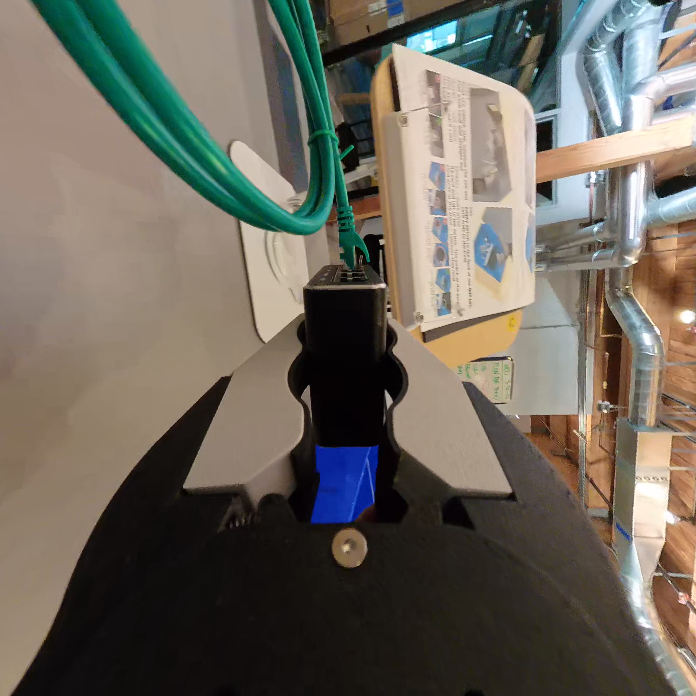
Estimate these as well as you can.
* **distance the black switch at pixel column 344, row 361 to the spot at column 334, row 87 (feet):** 14.7
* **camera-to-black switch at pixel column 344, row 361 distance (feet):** 0.3
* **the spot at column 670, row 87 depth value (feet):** 6.9
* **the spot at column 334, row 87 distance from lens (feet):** 11.1
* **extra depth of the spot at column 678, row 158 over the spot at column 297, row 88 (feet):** 6.1
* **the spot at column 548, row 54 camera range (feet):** 11.3
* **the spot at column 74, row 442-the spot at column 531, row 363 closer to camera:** spot at column 74, row 442
